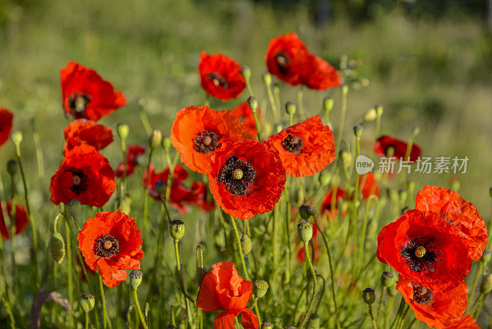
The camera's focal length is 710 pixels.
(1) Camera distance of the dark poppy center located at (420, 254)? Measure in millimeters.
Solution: ~495 millimeters.
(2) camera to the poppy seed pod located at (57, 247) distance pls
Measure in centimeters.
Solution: ~52.6 centimeters.
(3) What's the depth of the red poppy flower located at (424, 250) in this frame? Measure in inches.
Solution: ~19.6 inches.
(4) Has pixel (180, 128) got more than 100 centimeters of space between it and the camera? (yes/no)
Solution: No.
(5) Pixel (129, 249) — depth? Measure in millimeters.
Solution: ~515 millimeters.
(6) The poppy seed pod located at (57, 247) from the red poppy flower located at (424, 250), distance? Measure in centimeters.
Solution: ~26.6 centimeters.
